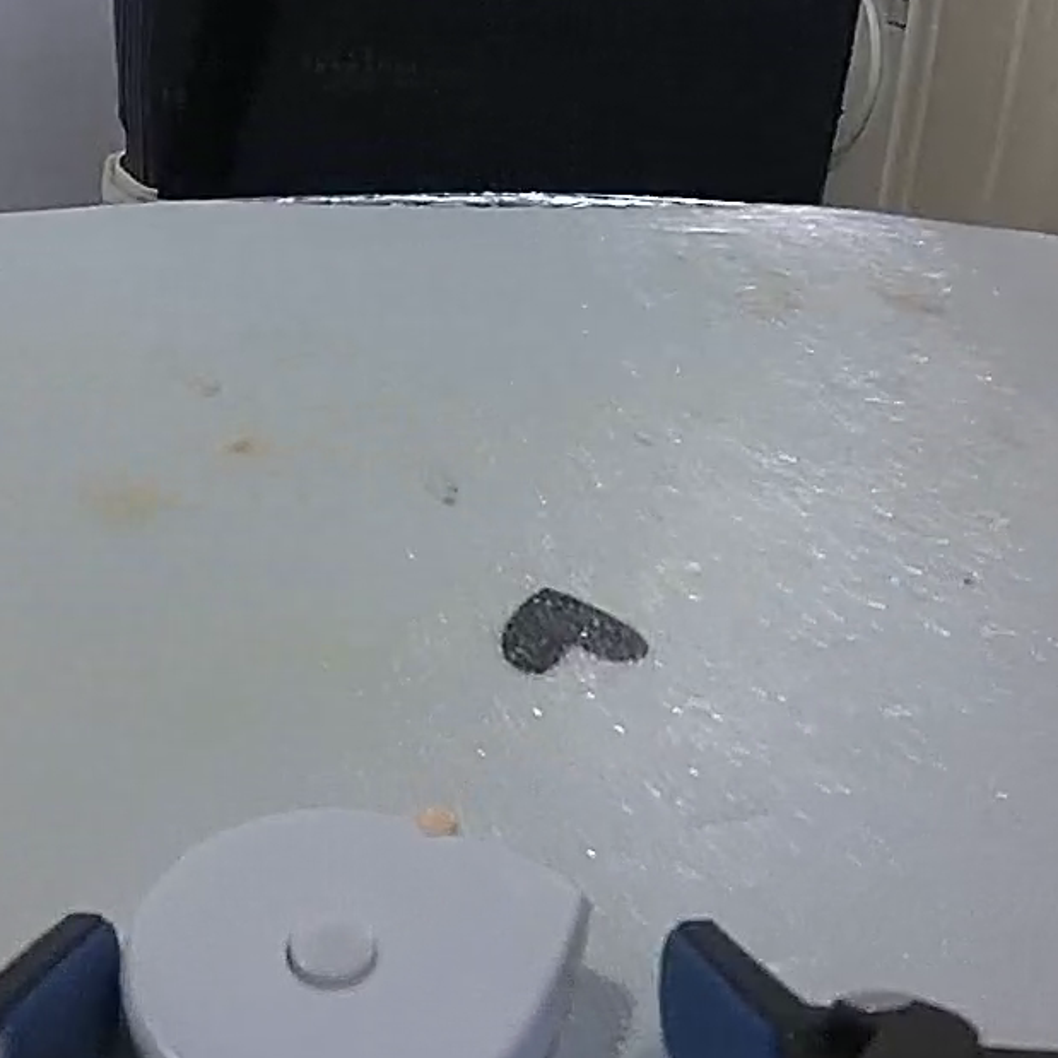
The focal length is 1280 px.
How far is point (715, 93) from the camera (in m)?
0.580
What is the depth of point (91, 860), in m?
0.184
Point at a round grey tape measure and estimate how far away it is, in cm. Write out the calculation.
Position in the image: (352, 1024)
Endpoints: (122, 954), (550, 1056)
Size in the image = √((550 − 122)² + (1056 − 954)²) = 440 px
True size ≈ 5.3 cm
Distance from the camera = focal length × true size / size in the image = 1280 × 5.3 / 440 = 15.4 cm
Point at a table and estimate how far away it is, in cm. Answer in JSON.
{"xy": [720, 503], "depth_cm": 27.6}
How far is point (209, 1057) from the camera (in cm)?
13.9
